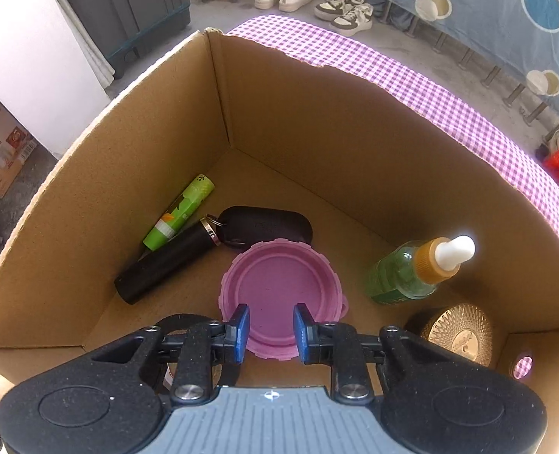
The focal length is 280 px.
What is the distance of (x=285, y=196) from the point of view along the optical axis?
0.20 metres

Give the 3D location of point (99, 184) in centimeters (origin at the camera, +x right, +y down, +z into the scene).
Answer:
(-8.5, -2.2, 11.4)

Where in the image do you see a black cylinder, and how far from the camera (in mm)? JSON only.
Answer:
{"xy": [168, 263], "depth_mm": 171}

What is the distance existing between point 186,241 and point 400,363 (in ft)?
0.48

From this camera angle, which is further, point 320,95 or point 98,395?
point 320,95

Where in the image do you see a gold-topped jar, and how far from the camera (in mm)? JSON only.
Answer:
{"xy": [460, 335], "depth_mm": 133}

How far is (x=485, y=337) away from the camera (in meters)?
0.13

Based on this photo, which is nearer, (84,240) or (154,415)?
(154,415)

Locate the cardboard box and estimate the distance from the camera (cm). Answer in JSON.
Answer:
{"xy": [131, 136], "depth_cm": 11.7}

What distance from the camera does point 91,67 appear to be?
65.9 centimetres

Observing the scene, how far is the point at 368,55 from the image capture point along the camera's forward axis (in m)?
0.27

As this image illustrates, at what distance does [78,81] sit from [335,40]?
0.79 m

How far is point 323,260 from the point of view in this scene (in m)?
0.16

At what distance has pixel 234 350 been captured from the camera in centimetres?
8.7

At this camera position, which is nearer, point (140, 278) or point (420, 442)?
point (420, 442)

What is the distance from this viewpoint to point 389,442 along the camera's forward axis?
0.04 m

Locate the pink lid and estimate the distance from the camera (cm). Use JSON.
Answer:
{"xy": [280, 284], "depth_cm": 17.0}

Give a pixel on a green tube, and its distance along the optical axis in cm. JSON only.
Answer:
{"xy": [180, 212], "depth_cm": 18.5}

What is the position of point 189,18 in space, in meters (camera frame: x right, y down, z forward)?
(-0.366, -0.887, 0.910)

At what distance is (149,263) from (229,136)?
0.10 m

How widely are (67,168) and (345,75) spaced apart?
0.398ft

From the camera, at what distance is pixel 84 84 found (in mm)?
648

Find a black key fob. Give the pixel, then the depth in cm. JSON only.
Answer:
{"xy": [267, 223], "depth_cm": 18.4}
